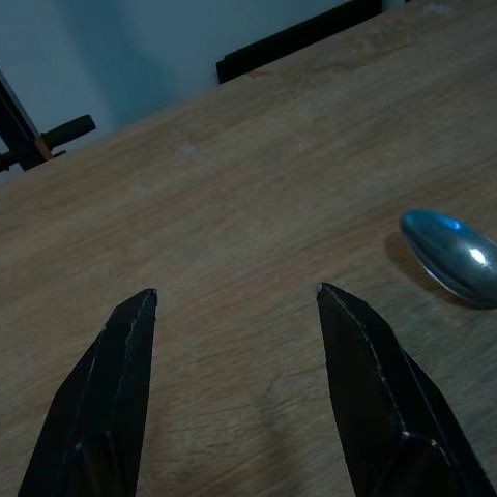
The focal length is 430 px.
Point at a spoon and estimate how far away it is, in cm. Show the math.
Location: (463, 259)
Endpoints: (447, 289), (483, 235)
Apparent size = sqrt((483 - 447)^2 + (289 - 235)^2) = 65 px
Real size: about 3.3 cm
Distance from the camera = focal length * real size / apparent size = 430 * 3.3 / 65 = 21.8 cm
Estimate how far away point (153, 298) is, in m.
0.110
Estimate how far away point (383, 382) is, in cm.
7.2
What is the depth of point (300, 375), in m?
0.207
